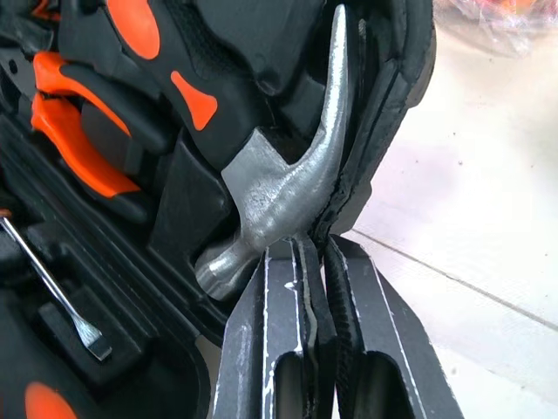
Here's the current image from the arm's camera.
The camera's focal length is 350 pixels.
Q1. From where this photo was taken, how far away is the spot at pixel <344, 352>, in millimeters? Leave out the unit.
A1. 64

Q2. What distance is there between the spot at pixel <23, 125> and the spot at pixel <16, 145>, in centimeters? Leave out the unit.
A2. 1.1

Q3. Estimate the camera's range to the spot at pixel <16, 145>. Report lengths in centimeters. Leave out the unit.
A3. 16.6

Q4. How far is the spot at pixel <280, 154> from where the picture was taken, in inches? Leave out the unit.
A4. 3.8

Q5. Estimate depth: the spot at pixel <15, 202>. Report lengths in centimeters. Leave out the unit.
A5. 15.7

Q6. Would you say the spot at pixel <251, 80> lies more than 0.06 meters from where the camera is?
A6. Yep.

